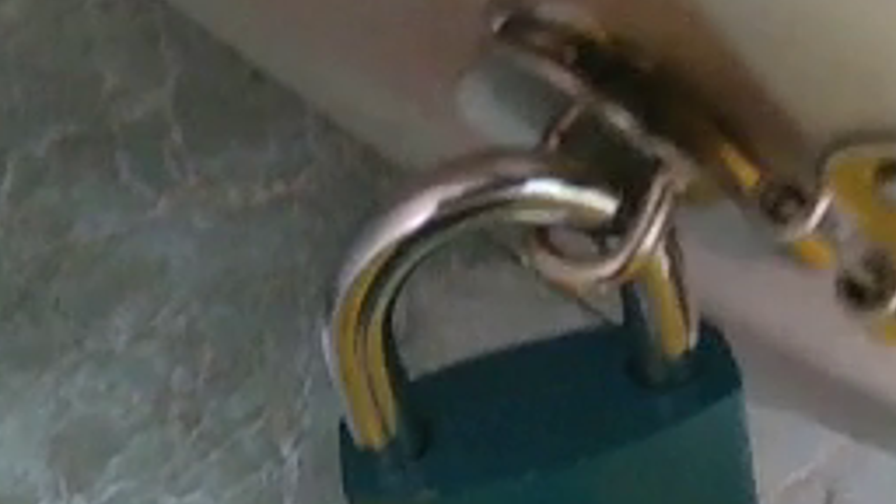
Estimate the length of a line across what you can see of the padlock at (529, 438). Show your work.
Physical span: about 2.6 cm
Edge pixels: (344, 465), (742, 408)
Span in the image = sqrt((742 - 344)^2 + (465 - 408)^2) = 402 px
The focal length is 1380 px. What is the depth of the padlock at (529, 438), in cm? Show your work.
Depth = focal length * physical span / span in the image = 1380 * 2.6 / 402 = 8.9 cm
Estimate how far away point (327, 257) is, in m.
0.135
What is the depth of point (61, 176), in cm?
11.2
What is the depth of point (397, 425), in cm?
8.4
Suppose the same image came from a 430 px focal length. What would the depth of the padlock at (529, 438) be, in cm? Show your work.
Depth = focal length * physical span / span in the image = 430 * 2.6 / 402 = 2.8 cm
